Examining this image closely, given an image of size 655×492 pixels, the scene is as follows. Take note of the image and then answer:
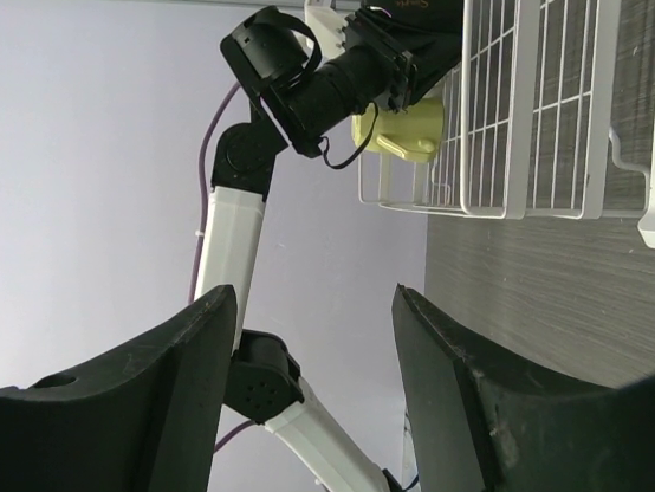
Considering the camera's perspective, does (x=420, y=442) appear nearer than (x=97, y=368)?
No

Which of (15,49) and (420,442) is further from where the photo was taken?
(15,49)

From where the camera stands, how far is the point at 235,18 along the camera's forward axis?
80.0 centimetres

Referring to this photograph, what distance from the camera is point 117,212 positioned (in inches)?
32.49

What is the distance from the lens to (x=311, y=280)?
875 mm

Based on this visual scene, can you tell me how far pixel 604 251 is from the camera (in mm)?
369

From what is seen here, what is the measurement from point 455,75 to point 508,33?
125mm

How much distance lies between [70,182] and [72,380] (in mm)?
857

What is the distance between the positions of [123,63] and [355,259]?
21.25 inches

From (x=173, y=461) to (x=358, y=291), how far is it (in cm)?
80.3

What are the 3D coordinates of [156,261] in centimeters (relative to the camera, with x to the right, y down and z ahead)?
(-31.3, 2.9, 84.3)

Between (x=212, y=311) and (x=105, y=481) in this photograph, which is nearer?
(x=105, y=481)

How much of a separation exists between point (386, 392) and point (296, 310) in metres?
0.24

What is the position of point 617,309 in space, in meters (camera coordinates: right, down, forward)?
(0.222, 0.048, 0.355)

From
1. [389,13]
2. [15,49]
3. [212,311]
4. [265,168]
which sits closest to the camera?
[212,311]

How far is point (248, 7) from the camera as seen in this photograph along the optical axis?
800 millimetres

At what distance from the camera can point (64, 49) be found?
2.567 ft

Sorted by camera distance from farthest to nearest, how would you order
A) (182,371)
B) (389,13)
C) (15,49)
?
(15,49)
(389,13)
(182,371)

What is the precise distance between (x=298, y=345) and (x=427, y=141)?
47.0cm

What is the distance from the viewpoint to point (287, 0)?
792 mm

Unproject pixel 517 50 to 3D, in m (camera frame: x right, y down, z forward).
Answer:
(0.120, -0.124, 0.293)

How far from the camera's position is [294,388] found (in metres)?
0.51

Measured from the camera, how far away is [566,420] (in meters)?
0.05
